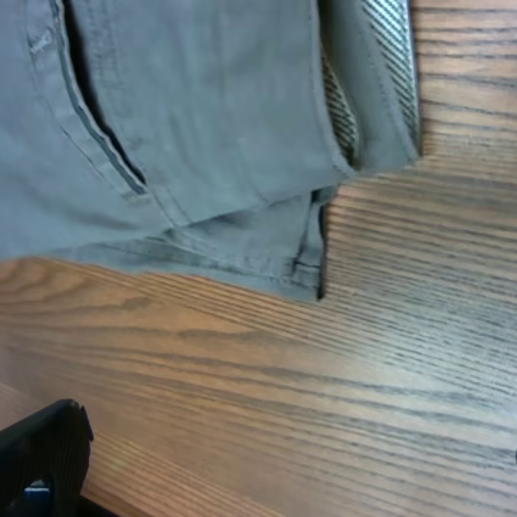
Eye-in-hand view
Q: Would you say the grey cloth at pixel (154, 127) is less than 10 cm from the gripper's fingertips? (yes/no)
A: No
